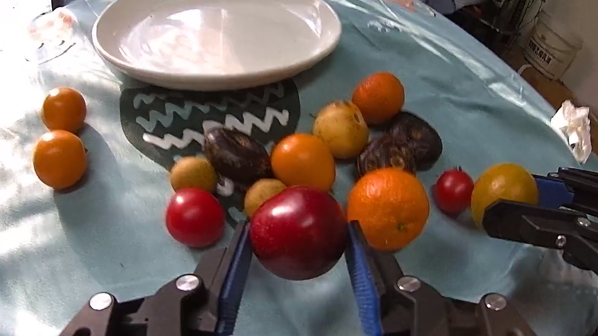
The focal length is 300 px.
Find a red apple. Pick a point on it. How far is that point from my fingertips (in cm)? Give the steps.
Where the fingertips would meet: pixel (296, 229), depth ~ 13.1 cm
Red apple: pixel (298, 231), depth ~ 10.3 cm
Forward = object depth - fingertip depth = 10.3 - 13.1 = -2.8 cm
Right of the fingertips ~ 0.1 cm
Down from the fingertips ~ -0.6 cm
Distance = sqrt(forward**2 + right**2 + down**2) = sqrt((-2.8)**2 + 0.1**2 + (-0.6)**2) = 2.9 cm
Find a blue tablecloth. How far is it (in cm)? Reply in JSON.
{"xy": [418, 77], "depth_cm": 30.3}
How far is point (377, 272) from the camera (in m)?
0.085
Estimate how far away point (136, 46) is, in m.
0.251
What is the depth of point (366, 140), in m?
0.196
